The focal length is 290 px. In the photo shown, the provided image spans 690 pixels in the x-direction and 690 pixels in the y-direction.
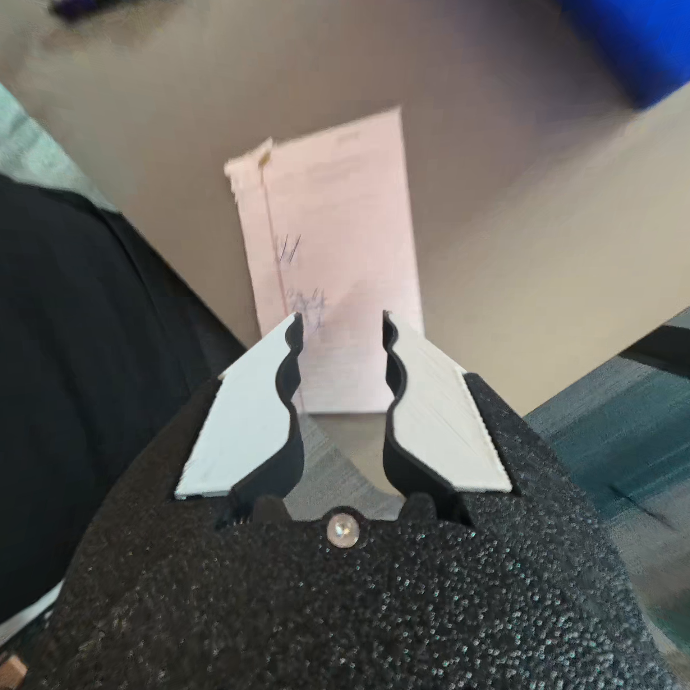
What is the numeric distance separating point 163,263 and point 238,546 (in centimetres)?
32.9

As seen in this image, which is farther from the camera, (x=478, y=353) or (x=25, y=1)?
(x=25, y=1)

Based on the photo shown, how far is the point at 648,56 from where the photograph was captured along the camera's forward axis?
0.451 feet

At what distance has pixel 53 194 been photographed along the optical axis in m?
0.26

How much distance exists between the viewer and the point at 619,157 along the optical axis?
0.542 ft

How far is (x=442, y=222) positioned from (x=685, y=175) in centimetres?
12.7

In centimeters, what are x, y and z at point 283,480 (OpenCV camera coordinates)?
(-1.5, 3.3, 7.1)

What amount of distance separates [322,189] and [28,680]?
23.2 centimetres

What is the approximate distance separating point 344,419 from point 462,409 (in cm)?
16.4

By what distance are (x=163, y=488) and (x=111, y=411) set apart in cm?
20.8

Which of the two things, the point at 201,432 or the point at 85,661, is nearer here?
the point at 85,661

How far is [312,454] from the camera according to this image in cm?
114.2

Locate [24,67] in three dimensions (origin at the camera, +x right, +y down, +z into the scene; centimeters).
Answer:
(-28.1, -24.4, 25.4)

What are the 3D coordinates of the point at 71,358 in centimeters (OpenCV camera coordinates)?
(-19.2, 0.9, 20.3)

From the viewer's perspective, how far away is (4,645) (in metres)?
0.62

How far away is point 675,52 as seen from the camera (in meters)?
0.13

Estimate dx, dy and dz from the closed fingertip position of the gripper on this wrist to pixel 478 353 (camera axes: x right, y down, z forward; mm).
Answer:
(93, 20, 49)

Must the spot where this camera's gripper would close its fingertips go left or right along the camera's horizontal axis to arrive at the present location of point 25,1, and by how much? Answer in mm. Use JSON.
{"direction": "left", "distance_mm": 266}

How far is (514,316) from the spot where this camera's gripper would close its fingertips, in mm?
120

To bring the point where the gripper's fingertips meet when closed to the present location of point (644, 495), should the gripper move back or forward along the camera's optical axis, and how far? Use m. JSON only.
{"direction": "forward", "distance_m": 0.713}

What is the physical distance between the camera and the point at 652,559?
89.5 cm

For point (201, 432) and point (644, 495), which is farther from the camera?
point (644, 495)

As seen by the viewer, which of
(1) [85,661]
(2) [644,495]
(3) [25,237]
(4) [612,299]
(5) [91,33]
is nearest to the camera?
(1) [85,661]

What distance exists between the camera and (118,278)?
0.841ft

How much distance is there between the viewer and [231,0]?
0.662 feet

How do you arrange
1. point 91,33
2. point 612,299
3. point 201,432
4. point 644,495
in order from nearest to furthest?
point 201,432 → point 612,299 → point 91,33 → point 644,495

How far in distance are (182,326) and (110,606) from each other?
295 mm
